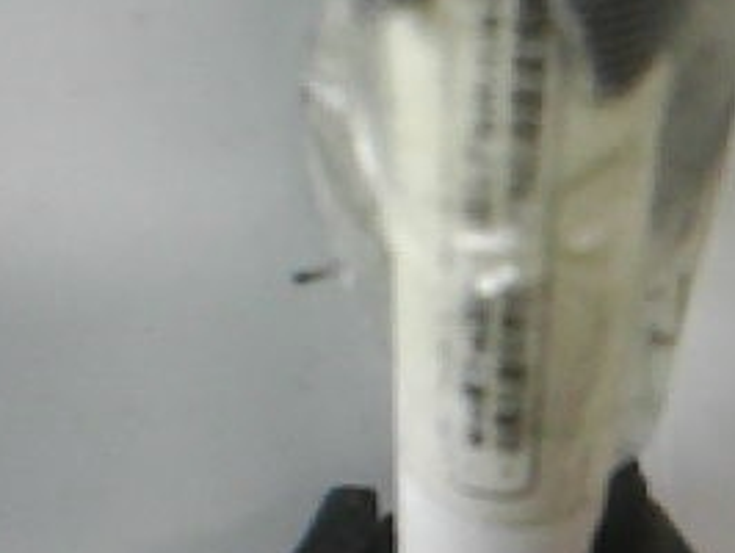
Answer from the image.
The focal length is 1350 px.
Depth reading at the marker at (x=509, y=319), in cm?

Around 8.1 cm

Which is nearer in depth, the spot at pixel (x=471, y=300) or the spot at pixel (x=189, y=214)?

The spot at pixel (x=471, y=300)

How do the spot at pixel (x=576, y=51) and the spot at pixel (x=45, y=432) compare, which is closer to the camera?

The spot at pixel (x=576, y=51)

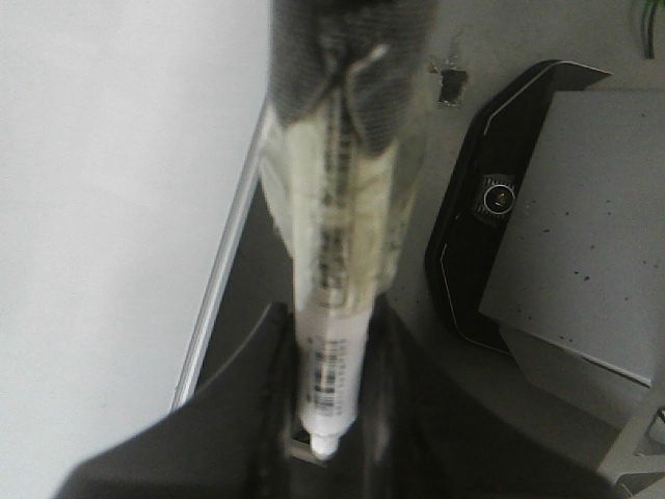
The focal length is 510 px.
Depth reading at the marker at (x=333, y=313), in cm?

Around 9.6 cm

Which is nearer in depth, the spot at pixel (x=653, y=449) or the spot at pixel (x=638, y=21)?

The spot at pixel (x=653, y=449)

How do the spot at pixel (x=569, y=233) and the spot at pixel (x=320, y=290) compare, which is closer to the camera?

The spot at pixel (x=320, y=290)

